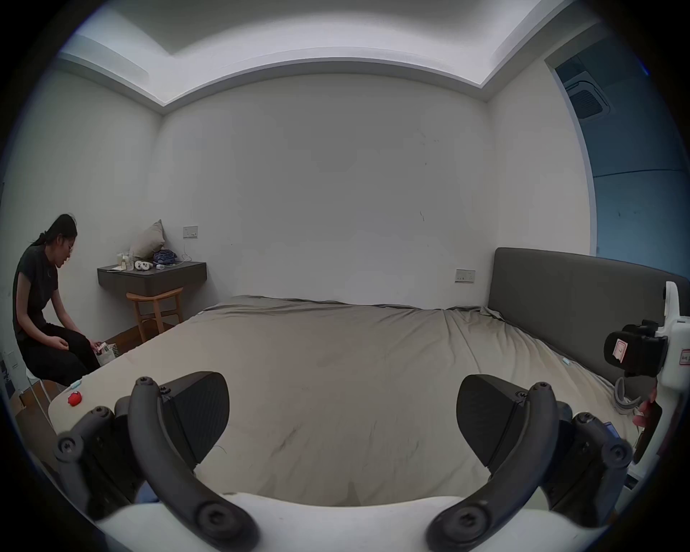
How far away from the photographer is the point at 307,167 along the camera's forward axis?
50.62 inches

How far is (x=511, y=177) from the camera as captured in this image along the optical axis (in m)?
1.09

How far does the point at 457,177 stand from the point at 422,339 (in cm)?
118.8

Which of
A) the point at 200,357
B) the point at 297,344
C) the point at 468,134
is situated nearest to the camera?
the point at 200,357

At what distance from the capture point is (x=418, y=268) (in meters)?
1.39

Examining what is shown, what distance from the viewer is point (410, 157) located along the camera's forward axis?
4.102 ft

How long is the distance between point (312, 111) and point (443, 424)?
1.89 metres

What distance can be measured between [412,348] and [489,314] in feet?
2.91

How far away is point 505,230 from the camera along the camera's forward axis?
124.4 cm

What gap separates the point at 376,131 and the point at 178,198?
5.667 feet

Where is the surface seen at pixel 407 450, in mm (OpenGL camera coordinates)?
(139, -388, -336)

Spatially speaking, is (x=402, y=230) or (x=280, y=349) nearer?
(x=280, y=349)

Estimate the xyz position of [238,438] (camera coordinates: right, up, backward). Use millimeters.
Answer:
(-240, -366, -323)

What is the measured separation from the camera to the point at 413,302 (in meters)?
1.43

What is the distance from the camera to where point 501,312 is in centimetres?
119.0

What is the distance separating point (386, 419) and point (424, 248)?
117.4 cm

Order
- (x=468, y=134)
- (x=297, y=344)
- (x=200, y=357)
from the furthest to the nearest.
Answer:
(x=468, y=134), (x=297, y=344), (x=200, y=357)

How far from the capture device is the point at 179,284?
43.38 inches

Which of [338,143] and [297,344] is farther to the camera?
[338,143]

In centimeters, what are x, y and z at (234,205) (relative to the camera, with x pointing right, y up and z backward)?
(-83.8, 53.6, -133.7)

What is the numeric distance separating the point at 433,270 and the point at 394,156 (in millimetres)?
862

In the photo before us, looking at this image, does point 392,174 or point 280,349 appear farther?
point 392,174

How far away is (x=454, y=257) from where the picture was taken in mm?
1362
